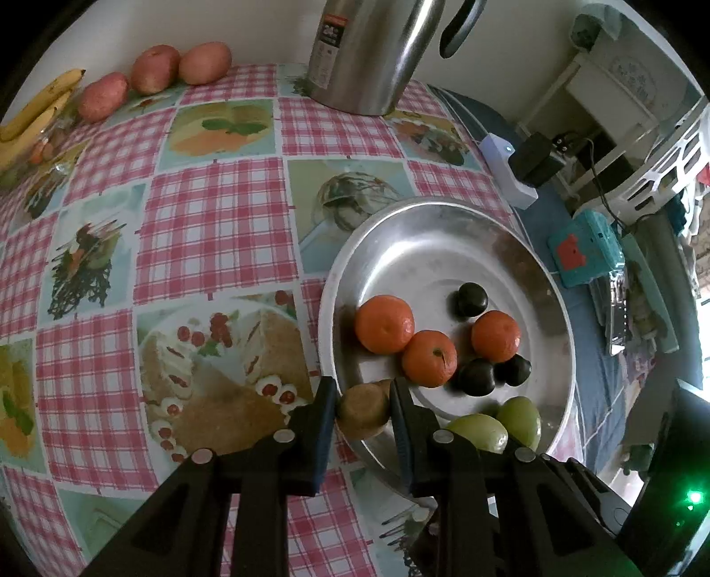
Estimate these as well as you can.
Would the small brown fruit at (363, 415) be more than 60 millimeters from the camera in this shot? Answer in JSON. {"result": true}
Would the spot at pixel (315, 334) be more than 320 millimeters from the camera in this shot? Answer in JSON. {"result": false}
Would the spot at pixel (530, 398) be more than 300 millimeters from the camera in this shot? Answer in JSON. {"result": false}
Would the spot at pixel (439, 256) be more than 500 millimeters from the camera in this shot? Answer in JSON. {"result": false}
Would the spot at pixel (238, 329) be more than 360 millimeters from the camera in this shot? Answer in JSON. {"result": false}
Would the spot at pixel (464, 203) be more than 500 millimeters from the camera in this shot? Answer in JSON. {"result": false}
